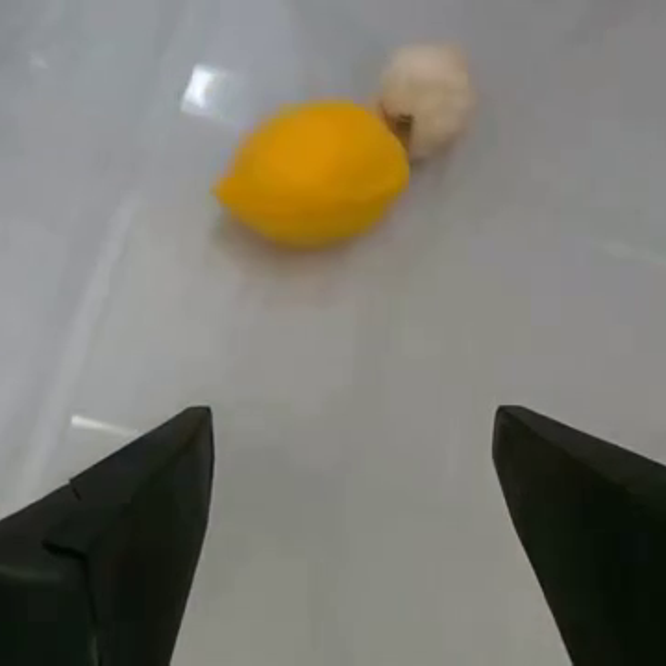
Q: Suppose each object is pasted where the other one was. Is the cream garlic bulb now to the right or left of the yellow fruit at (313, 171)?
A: Left.
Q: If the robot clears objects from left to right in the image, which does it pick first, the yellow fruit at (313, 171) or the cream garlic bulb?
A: The yellow fruit.
